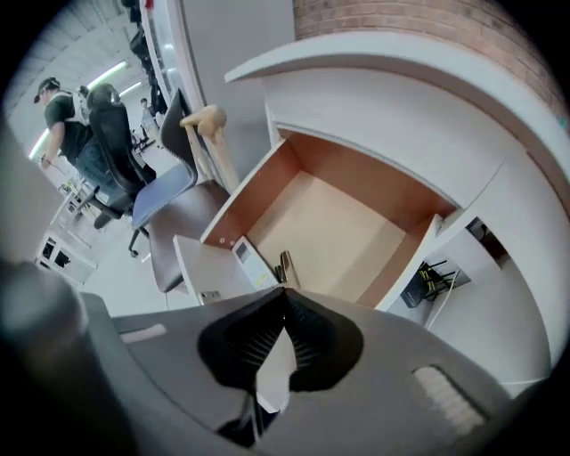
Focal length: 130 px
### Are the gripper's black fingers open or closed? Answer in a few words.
Closed or nearly closed

### what's the real distance the surface at (167, 213) to the open drawer at (254, 199)
Report lengths in inches. Reply in plain English.
The distance from the surface at (167, 213) to the open drawer at (254, 199) is 16.5 in.

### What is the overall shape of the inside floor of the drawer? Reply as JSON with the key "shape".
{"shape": "rectangular"}

### Could you figure out which of the surface at (269, 240) and the surface at (216, 189) is farther away? Reply in plain English.
For the surface at (269, 240) versus the surface at (216, 189), the deeper object is the surface at (216, 189).

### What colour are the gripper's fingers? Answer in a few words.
Black

### Who's closer to the camera, the surface at (274, 331) or the open drawer at (254, 199)? Reply in plain English.
Comparing how far the surface at (274, 331) and the open drawer at (254, 199) are from the camera, the nearer is the surface at (274, 331).

### From this vantage point, how far off is the surface at (233, 125) (inches)? Reply in plain English.
The surface at (233, 125) is at a depth of 18.5 in.

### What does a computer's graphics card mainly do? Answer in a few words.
Renders images for display

